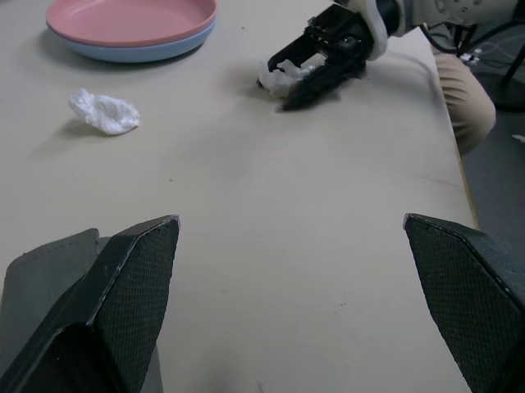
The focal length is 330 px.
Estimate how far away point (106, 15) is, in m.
0.42
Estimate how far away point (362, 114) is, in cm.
30.6
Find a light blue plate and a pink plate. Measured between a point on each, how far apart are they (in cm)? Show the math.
Light blue plate: pixel (165, 51), depth ≈ 34.7 cm
Pink plate: pixel (95, 22), depth ≈ 40.7 cm
Offset in the image plane ≈ 12.6 cm
Depth offset = 40.7 − 34.7 = 6.0 cm
Total distance = √(offset in the image plane² + depth offset²) = √(12.6² + 6.0²) = 14.0 cm
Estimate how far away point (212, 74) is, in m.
0.34
